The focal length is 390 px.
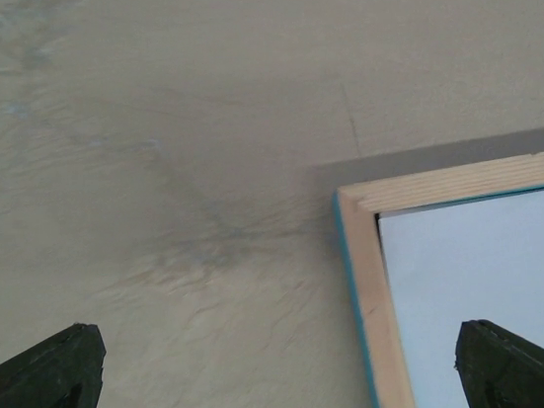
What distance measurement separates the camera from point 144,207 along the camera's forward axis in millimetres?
202

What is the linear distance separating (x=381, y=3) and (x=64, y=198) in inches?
8.19

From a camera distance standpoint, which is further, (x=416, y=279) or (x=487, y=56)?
(x=487, y=56)

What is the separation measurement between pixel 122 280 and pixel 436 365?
0.510 ft

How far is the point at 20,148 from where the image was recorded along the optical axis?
0.709 ft

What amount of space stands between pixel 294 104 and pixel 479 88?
0.099 metres

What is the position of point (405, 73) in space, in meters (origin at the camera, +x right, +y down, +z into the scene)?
(0.073, -0.071, 0.209)

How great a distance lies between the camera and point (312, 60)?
215 mm

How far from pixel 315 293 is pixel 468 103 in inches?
5.05

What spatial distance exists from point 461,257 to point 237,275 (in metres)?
0.109

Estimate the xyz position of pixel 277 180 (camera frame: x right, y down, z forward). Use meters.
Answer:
(0.003, -0.012, 0.200)

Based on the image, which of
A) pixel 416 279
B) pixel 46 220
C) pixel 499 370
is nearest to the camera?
pixel 499 370

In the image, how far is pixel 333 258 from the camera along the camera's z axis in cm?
18.8

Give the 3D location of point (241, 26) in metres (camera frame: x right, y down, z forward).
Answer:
(-0.018, -0.103, 0.224)

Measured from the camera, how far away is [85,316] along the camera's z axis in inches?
7.50

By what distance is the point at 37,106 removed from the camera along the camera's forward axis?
0.728ft

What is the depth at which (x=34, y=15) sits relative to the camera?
238 mm

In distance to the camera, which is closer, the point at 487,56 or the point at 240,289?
the point at 240,289

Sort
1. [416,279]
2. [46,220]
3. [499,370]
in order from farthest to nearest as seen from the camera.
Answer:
[46,220] > [416,279] > [499,370]

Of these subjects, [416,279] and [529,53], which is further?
[529,53]

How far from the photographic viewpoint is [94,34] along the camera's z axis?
231mm

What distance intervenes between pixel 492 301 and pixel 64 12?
11.36 inches

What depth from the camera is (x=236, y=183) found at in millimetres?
201
